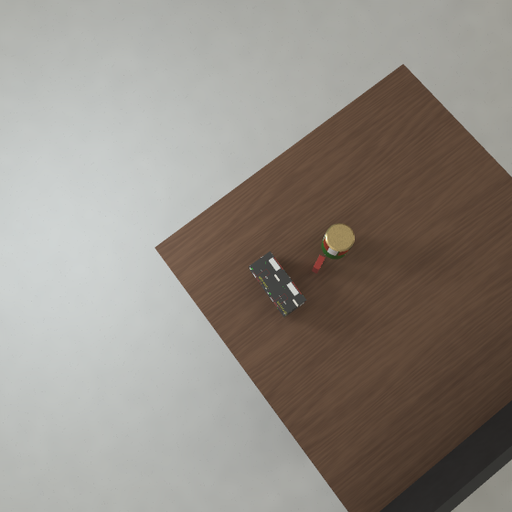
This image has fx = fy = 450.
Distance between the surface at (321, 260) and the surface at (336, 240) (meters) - 0.069 m
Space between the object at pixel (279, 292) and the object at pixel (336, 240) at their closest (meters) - 0.122 m
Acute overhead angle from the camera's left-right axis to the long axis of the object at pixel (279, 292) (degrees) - 54°
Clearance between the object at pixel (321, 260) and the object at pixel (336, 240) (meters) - 0.018 m
